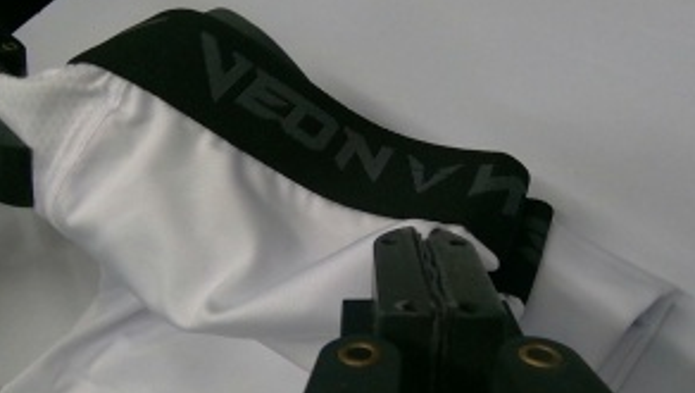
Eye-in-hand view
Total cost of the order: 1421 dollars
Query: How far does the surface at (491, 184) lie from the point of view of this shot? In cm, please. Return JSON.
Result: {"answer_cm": 14.3}
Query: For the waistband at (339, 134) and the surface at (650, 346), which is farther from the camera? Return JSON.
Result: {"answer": "waistband at (339, 134)"}
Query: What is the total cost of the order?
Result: The total cost of the order is 1421 dollars.
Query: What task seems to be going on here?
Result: Handling or folding a piece of clothing.
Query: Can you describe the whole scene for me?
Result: A white piece of clothing with a black elastic band lies on a plain pale surface, with grey angular lettering along the band. A dark gripper with brass-coloured rings reaches in from the bottom, right up against the fabric. More dark parts show at the left edge.
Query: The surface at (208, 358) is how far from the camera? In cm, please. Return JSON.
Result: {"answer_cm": 19.8}
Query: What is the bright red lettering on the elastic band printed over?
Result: The lettering is grey, on a black band.
